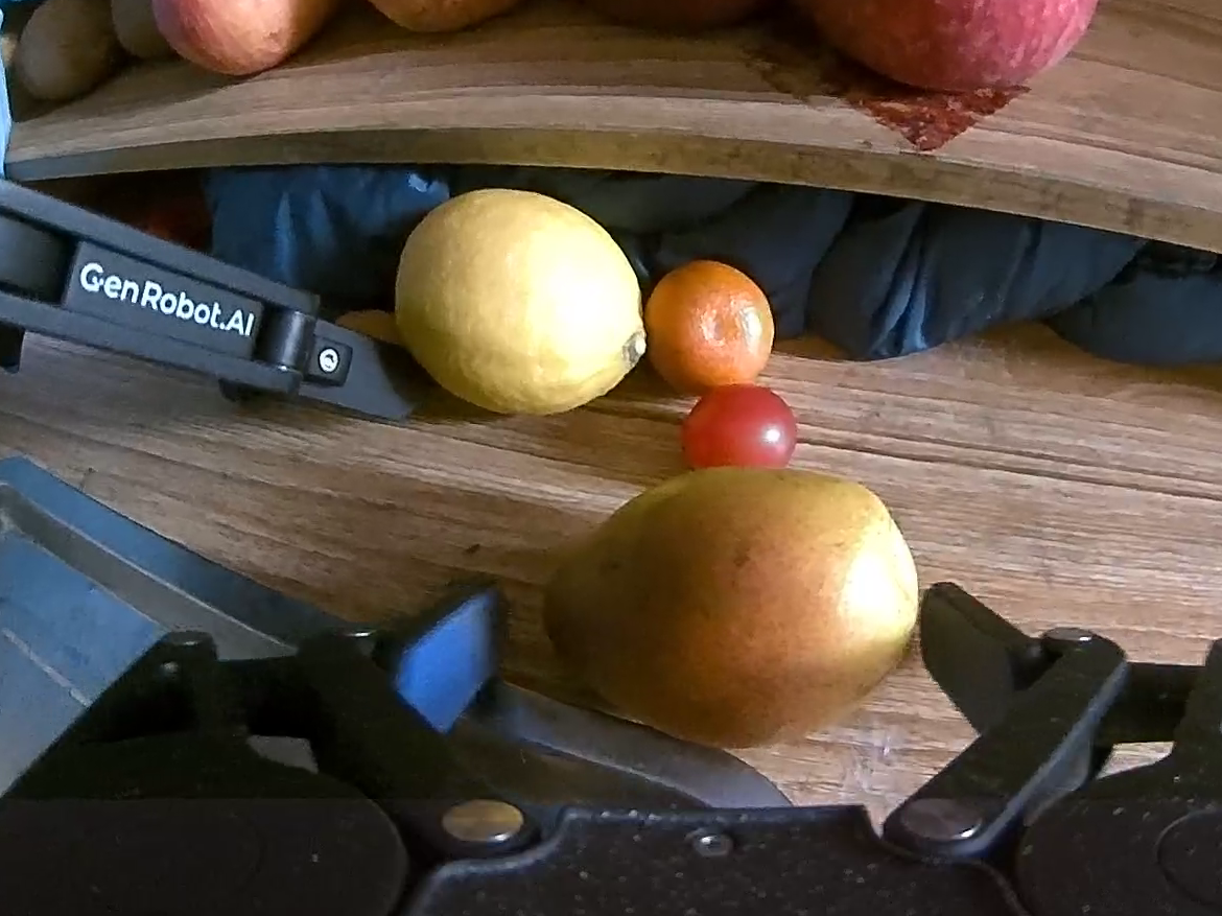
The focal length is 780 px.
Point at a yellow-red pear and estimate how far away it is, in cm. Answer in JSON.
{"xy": [736, 603], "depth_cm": 11.7}
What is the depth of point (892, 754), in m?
0.145
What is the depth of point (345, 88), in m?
0.192
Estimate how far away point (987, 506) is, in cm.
17.7
